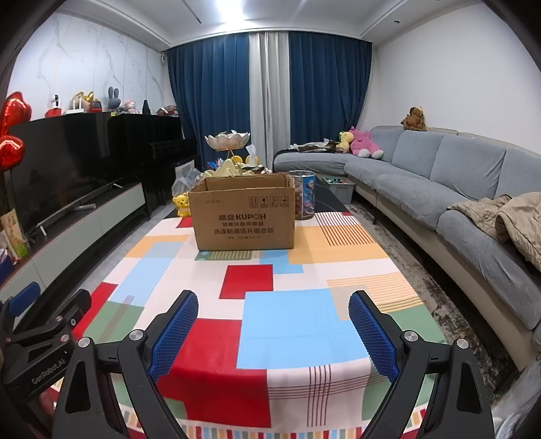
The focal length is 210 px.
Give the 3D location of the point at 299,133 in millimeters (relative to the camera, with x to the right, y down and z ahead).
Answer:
(359, -1384, 2680)

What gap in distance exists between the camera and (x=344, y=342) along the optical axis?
25.4 centimetres

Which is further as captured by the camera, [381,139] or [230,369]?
[381,139]

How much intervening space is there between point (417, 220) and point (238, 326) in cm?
101.8

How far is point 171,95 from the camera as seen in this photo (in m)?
2.380

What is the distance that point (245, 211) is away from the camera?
1.448ft

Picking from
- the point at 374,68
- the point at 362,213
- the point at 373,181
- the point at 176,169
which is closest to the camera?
the point at 176,169

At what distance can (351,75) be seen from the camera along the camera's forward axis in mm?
2230

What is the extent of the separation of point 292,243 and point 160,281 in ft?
1.022

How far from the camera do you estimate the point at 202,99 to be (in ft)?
7.659

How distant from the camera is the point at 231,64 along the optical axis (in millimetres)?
2152

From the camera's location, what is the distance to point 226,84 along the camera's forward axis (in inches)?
89.54

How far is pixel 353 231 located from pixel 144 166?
1.912m

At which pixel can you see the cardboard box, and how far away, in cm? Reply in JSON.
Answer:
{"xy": [242, 215], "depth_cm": 44.6}

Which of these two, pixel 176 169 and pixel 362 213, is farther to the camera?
pixel 362 213

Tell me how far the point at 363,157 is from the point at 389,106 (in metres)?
1.014

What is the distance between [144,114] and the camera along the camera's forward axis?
165.9cm

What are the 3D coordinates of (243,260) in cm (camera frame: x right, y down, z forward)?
(-6.6, 6.3, 45.4)
